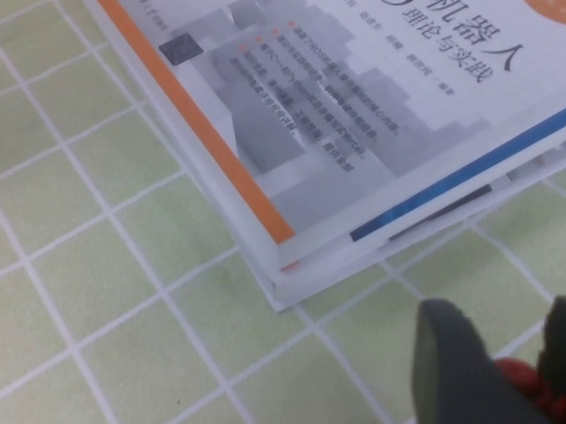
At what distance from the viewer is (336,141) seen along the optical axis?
9.62 inches

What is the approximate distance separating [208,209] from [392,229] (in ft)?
0.258

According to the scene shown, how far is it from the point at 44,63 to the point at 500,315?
0.807ft

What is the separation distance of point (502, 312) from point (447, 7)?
0.134 m

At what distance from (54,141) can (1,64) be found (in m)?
0.064

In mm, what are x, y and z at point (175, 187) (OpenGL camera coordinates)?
(-47, 11, -274)

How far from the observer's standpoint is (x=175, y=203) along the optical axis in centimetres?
27.0

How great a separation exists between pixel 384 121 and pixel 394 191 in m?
0.032

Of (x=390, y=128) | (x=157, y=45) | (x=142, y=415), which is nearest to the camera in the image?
(x=142, y=415)

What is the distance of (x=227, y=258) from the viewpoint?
25.4 cm

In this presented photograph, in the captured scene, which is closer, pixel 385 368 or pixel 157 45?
pixel 385 368

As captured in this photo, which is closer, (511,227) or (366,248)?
(366,248)

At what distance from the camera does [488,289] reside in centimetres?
24.8

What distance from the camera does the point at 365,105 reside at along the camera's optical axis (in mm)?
253

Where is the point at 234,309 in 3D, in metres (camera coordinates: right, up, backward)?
(-0.019, -0.038, -0.243)

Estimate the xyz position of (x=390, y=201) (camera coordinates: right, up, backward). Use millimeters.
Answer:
(40, 4, -234)

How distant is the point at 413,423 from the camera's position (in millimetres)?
218

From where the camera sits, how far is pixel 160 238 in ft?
0.855

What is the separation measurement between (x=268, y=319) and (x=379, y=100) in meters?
0.098

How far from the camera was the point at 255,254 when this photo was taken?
227 millimetres

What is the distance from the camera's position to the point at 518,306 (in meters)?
0.246

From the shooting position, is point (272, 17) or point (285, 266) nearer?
point (285, 266)

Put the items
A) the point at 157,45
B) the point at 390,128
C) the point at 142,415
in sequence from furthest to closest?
the point at 157,45, the point at 390,128, the point at 142,415
